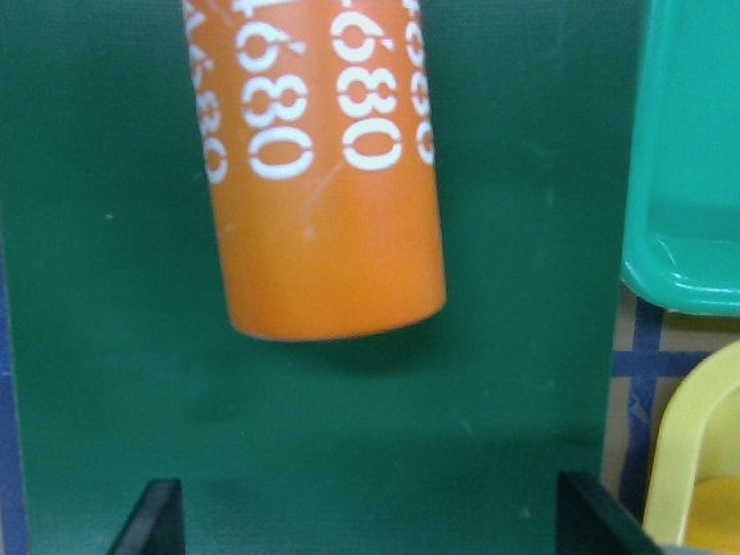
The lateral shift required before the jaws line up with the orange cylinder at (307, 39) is 1.4 cm to the left.
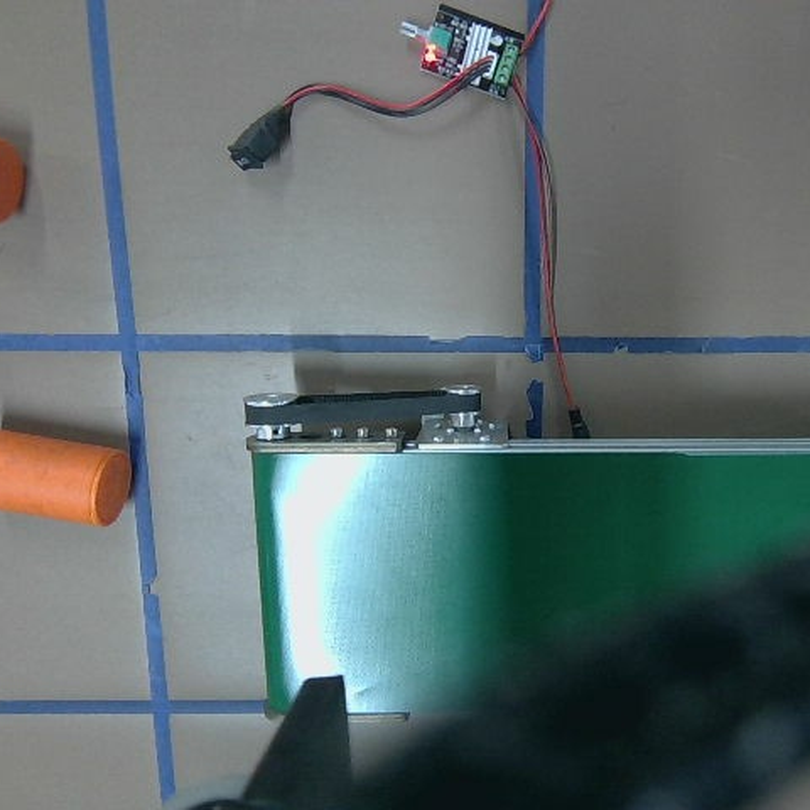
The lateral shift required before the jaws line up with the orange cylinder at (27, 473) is 28.8 cm to the left.
